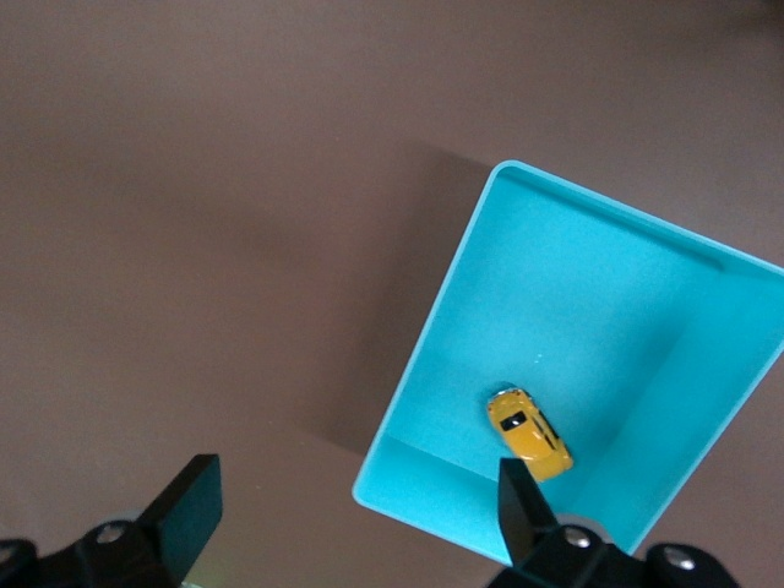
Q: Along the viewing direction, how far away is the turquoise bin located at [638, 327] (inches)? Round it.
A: Estimated at 17 inches.
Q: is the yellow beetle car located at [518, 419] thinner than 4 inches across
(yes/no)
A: Yes
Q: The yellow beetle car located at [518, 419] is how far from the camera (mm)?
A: Estimated at 453 millimetres.
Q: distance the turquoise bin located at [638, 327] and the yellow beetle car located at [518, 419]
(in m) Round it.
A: They're about 0.14 metres apart.
